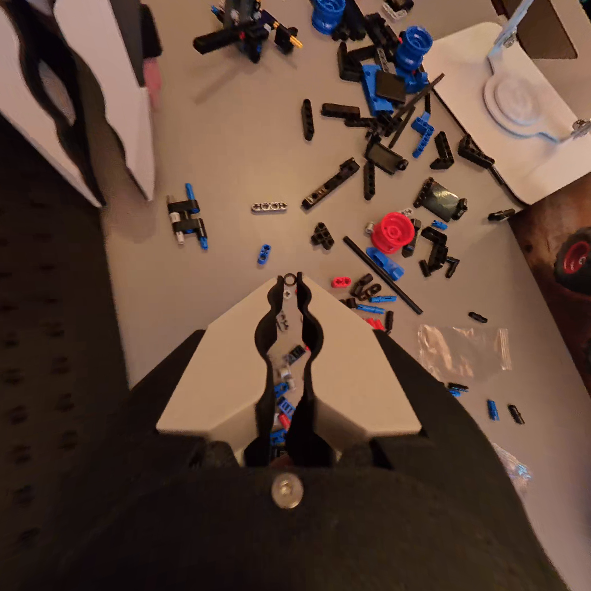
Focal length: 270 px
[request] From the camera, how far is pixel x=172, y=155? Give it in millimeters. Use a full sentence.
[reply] The distance from the camera to pixel x=172, y=155 is 226 millimeters.
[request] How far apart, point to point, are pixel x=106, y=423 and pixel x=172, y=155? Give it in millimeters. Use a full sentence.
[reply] Going straight from pixel x=106, y=423 to pixel x=172, y=155 covers 206 millimeters.
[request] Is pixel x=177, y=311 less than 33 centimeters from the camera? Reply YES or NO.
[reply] YES
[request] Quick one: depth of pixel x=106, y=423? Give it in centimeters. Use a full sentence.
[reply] Pixel x=106, y=423 has a depth from the camera of 15.6 centimeters.
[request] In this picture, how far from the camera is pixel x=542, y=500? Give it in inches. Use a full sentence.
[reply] Looking through the camera, pixel x=542, y=500 is about 8.8 inches away.
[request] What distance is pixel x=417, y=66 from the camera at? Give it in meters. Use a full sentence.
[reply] The z-distance from the camera to pixel x=417, y=66 is 0.302 meters.
